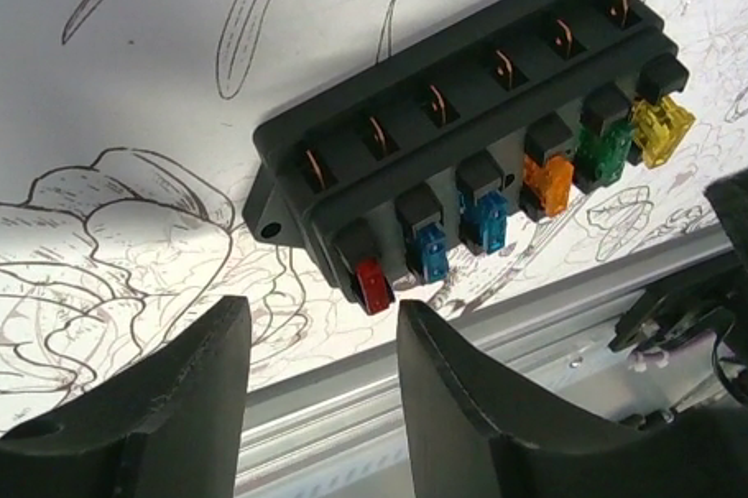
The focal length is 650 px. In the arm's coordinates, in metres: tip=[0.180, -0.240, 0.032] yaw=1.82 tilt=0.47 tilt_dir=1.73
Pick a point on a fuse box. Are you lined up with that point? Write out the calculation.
Fuse box: at (461, 148)
Spot straight below the gripper: (267, 247)
Gap right in the image ≈ 0.038 m
Gap up in the image ≈ 0.033 m
Image right, in the arm's axes = (cos(yaw), sin(yaw)) = (cos(1.82), sin(1.82)) = (-0.247, 0.969)
Image up, in the arm's axes = (-sin(yaw), cos(yaw)) = (-0.969, -0.247)
Move = gap right × image right + gap up × image up = 0.038 × (-0.247, 0.969) + 0.033 × (-0.969, -0.247) = (-0.041, 0.029) m
Target = tip + move = (0.180, -0.240) + (-0.041, 0.029) = (0.139, -0.211) m
Length of the move = √((-0.041)² + 0.029²) = 0.050 m
Lined up (within 0.02 m)? 0.050 ≥ 0.02, so no
